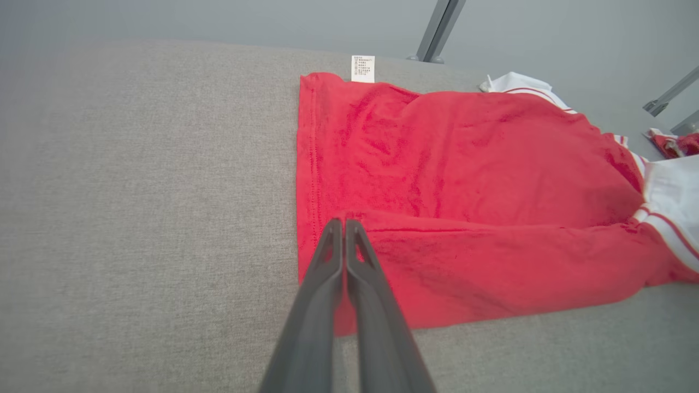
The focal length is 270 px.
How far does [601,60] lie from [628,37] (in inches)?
3.13

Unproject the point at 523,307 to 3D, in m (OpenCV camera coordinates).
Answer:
(0.125, 0.075, 0.187)

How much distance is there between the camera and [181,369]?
14.0 cm

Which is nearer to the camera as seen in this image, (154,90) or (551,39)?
(154,90)

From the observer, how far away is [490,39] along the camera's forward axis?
0.684 metres

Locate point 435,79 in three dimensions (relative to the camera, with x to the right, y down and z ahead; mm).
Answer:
(117, -171, 365)

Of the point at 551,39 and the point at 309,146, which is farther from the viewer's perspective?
the point at 551,39

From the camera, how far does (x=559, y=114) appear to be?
336 mm

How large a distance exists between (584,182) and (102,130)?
459 millimetres

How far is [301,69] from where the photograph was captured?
1.032ft

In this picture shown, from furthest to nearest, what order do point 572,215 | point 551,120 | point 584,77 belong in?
point 584,77 → point 551,120 → point 572,215

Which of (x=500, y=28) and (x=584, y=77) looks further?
(x=584, y=77)

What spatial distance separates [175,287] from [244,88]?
206 millimetres

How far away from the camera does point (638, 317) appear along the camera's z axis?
0.742 ft

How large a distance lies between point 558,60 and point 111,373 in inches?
43.23

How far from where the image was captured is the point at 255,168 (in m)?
0.216

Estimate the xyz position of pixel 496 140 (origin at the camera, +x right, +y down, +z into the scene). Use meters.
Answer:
(0.159, -0.070, 0.288)

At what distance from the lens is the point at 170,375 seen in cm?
13.8

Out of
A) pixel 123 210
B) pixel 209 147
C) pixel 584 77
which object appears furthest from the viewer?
pixel 584 77

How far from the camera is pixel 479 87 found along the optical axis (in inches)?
14.81

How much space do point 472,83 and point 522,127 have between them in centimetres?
11.7

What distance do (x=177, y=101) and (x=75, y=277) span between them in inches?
6.64

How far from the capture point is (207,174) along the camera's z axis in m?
0.204
